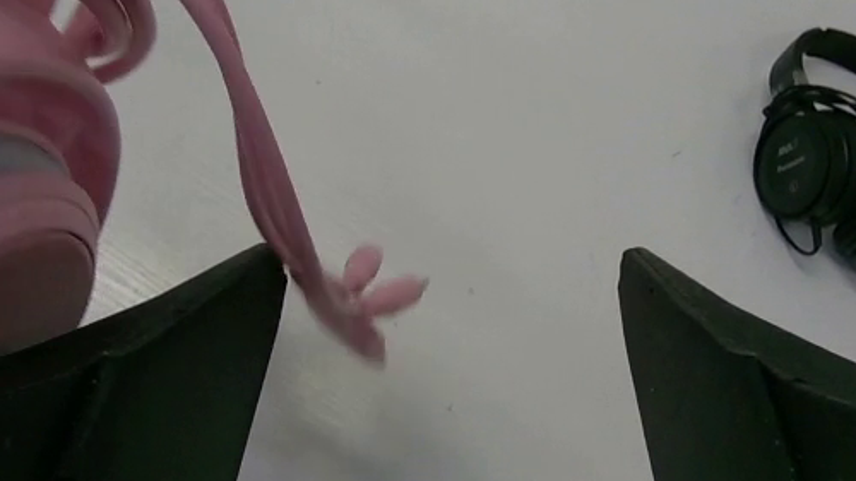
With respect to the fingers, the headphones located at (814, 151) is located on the right.
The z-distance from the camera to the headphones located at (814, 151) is 373 mm.
